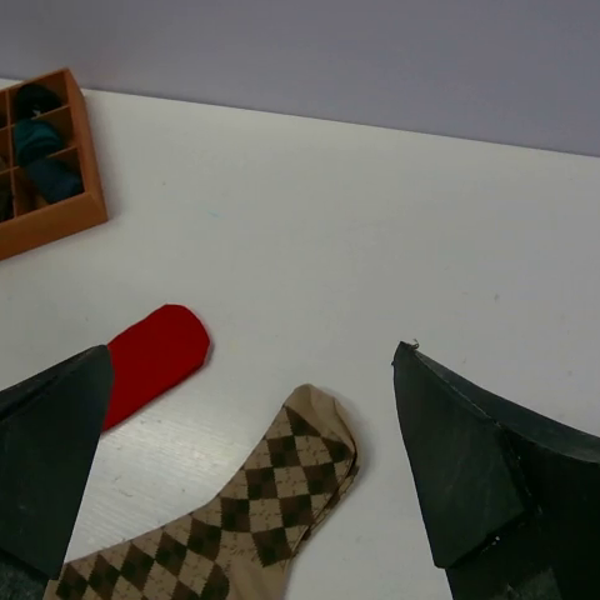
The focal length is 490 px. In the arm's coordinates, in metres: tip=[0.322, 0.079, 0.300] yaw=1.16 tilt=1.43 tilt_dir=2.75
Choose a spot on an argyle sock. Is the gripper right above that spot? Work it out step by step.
Argyle sock: pixel (230, 550)
Going straight down, the gripper lands at: (318, 506)
Offset right in the picture ≈ -0.070 m
Offset up in the picture ≈ -0.030 m
Picture right, in the arm's axes = (cos(yaw), sin(yaw)) = (cos(1.16), sin(1.16)) = (0.399, 0.917)
Picture up, in the arm's axes = (-sin(yaw), cos(yaw)) = (-0.917, 0.399)
Move = offset right × picture right + offset up × picture up = -0.070 × (0.399, 0.917) + (-0.030) × (-0.917, 0.399) = (0.000, -0.076) m
Goal = tip + move = (0.322, 0.079) + (0.000, -0.076) = (0.322, 0.003) m
Distance to move = √(0.000² + (-0.076)²) = 0.076 m
Lined up (within 0.02 m)? 0.076 ≥ 0.02, so no
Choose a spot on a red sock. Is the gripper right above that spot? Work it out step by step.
Red sock: pixel (155, 353)
Going straight down, the gripper lands at: (318, 506)
Offset right in the picture ≈ -0.151 m
Offset up in the picture ≈ 0.142 m
Picture right, in the arm's axes = (cos(yaw), sin(yaw)) = (cos(1.16), sin(1.16)) = (0.399, 0.917)
Picture up, in the arm's axes = (-sin(yaw), cos(yaw)) = (-0.917, 0.399)
Move = offset right × picture right + offset up × picture up = -0.151 × (0.399, 0.917) + 0.142 × (-0.917, 0.399) = (-0.190, -0.082) m
Goal = tip + move = (0.322, 0.079) + (-0.190, -0.082) = (0.132, -0.003) m
Distance to move = √((-0.190)² + (-0.082)²) = 0.207 m
Lined up (within 0.02 m)? 0.207 ≥ 0.02, so no
